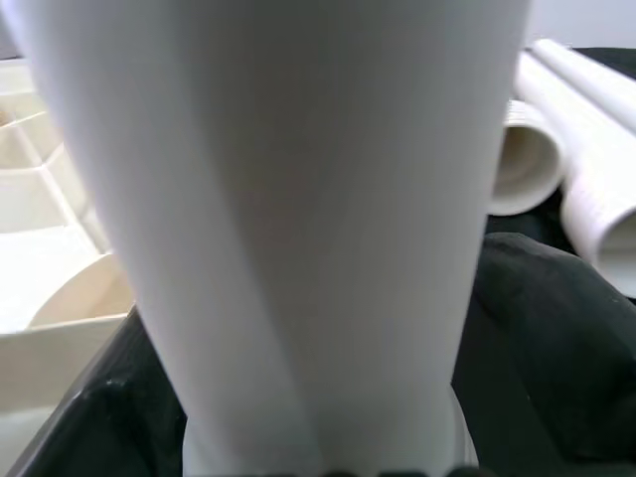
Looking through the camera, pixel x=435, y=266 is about 5.5 cm away.
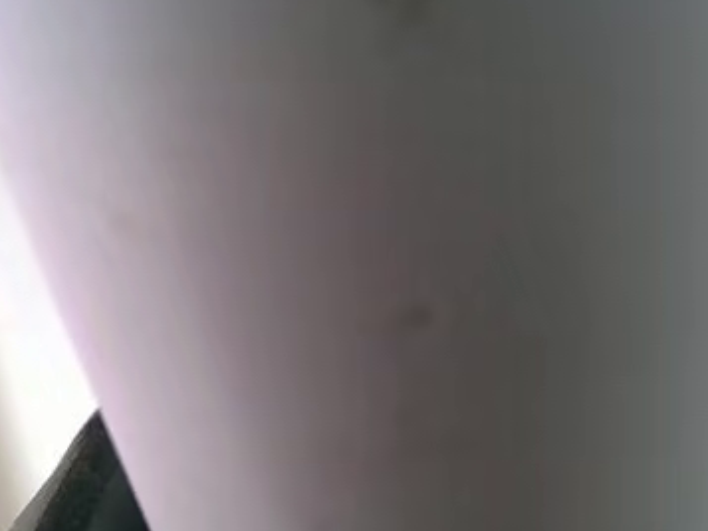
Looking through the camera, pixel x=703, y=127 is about 5.0 cm away.
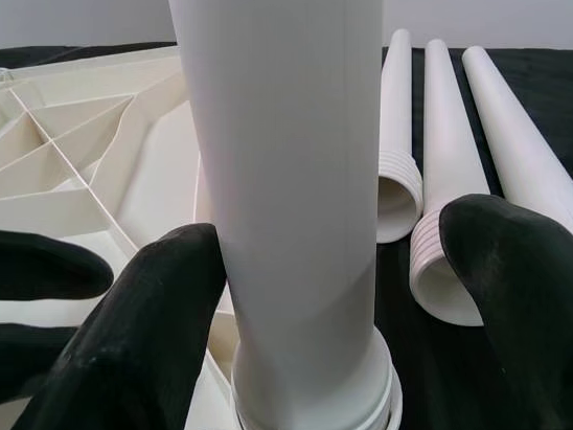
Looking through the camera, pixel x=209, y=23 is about 6.3 cm away.
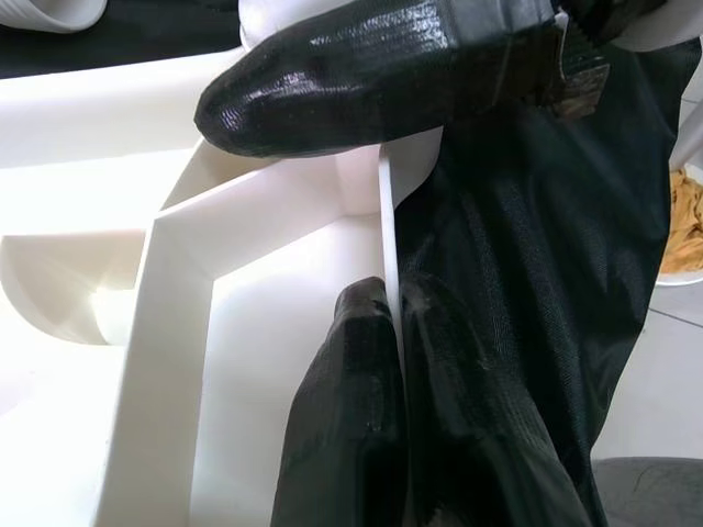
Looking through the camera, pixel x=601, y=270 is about 13.2 cm away.
